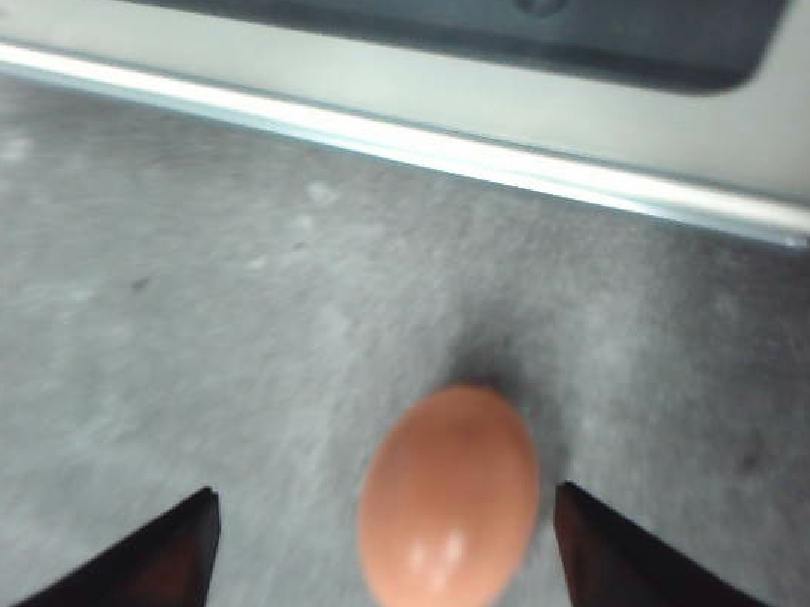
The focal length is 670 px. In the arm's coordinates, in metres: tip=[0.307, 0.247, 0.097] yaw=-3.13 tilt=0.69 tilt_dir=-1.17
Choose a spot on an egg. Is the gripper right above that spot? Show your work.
Egg: pixel (452, 482)
Where the gripper would land: (433, 510)
Gap right in the image ≈ 0.004 m
Gap up in the image ≈ 0.006 m
Image right, in the arm's axes = (cos(yaw), sin(yaw)) = (cos(-3.13), sin(-3.13)) = (-1.000, -0.012)
Image up, in the arm's axes = (-sin(yaw), cos(yaw)) = (0.012, -1.000)
Move = gap right × image right + gap up × image up = 0.004 × (-1.000, -0.012) + 0.006 × (0.012, -1.000) = (-0.004, -0.006) m
Goal = tip + move = (0.307, 0.247) + (-0.004, -0.006) = (0.303, 0.241) m
Distance to move = √((-0.004)² + (-0.006)²) = 0.007 m
Lined up (within 0.02 m)? 0.007 < 0.02, so yes
